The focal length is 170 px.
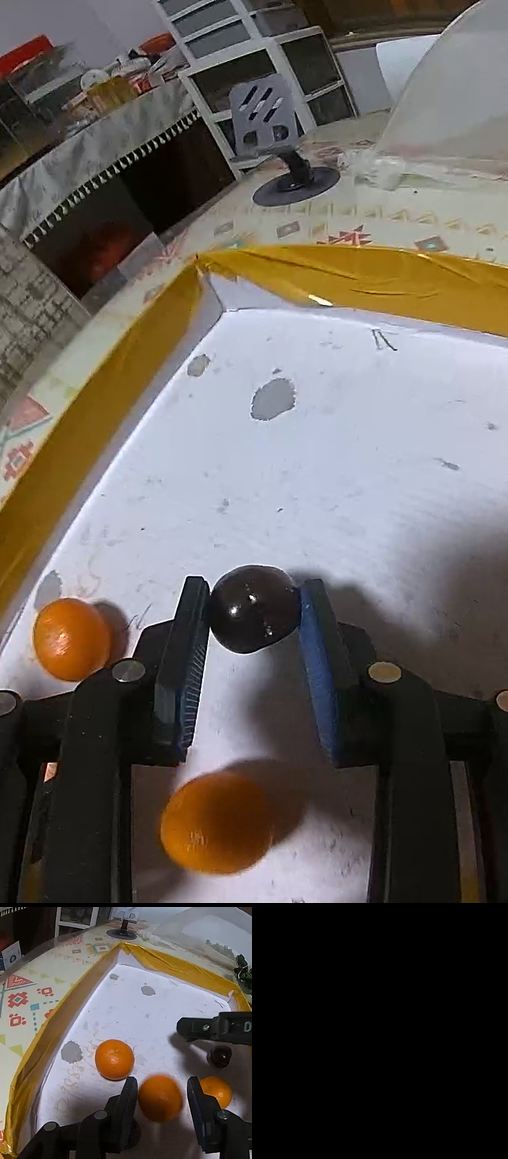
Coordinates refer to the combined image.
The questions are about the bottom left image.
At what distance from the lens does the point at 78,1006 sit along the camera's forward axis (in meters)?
0.192

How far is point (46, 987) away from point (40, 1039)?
0.134 meters

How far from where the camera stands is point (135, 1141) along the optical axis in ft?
0.389

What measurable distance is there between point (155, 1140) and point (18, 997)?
23.8 cm

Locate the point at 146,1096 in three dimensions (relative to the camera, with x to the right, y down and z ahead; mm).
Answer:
(12, 41, 107)

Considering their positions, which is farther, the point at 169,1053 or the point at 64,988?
the point at 64,988

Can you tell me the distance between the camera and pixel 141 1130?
0.128 meters

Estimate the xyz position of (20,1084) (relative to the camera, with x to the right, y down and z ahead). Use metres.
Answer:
(-0.076, 0.034, 0.102)

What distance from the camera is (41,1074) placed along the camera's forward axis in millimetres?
136

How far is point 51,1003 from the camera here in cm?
21.0

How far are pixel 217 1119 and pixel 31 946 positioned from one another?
1.749m

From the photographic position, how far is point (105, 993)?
0.768 feet

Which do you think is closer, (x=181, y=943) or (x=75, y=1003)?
(x=75, y=1003)

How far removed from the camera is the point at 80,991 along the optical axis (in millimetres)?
188

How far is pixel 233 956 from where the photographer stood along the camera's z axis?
0.477 metres

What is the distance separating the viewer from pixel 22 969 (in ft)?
0.821

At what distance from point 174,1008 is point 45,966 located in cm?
22.8

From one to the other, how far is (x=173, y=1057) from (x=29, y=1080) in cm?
14.5

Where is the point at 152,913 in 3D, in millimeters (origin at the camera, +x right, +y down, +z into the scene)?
(103, -635, 756)

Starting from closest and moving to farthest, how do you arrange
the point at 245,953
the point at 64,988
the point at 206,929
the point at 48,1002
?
the point at 48,1002 < the point at 64,988 < the point at 206,929 < the point at 245,953

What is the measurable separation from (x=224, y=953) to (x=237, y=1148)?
1.976 feet

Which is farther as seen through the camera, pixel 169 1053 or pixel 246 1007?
pixel 246 1007

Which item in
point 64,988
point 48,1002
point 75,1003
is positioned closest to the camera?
point 75,1003
